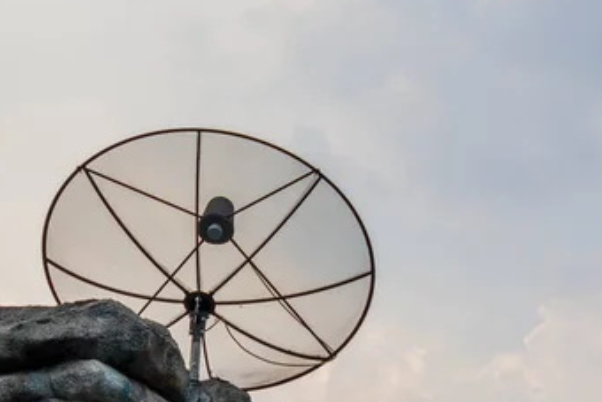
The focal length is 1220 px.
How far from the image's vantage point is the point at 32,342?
886 cm

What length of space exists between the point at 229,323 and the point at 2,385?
3603mm

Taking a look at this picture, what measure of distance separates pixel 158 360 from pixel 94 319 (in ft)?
1.92

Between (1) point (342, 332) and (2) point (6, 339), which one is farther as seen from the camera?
(1) point (342, 332)

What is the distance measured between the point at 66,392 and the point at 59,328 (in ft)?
1.68

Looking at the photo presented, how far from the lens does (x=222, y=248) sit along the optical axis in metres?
12.1

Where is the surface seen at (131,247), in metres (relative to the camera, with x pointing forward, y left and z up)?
(12.37, 1.70, -0.46)

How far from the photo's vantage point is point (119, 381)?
28.5 feet

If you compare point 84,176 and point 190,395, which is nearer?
point 190,395

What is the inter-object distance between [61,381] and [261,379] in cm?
391

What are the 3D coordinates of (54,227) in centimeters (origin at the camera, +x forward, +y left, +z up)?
(1226, 245, -26)

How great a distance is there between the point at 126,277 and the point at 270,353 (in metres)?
1.63

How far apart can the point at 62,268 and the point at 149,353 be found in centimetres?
359

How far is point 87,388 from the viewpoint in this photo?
8539 millimetres

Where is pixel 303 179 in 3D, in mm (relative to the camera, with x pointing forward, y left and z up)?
(12337, -27, 215)

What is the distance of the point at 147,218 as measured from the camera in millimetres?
12372

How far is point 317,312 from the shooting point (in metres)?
12.3

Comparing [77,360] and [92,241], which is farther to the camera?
[92,241]

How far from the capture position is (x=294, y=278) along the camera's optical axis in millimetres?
12281

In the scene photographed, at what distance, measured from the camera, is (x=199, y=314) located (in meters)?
11.7

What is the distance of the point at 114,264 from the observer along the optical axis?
12.4 meters
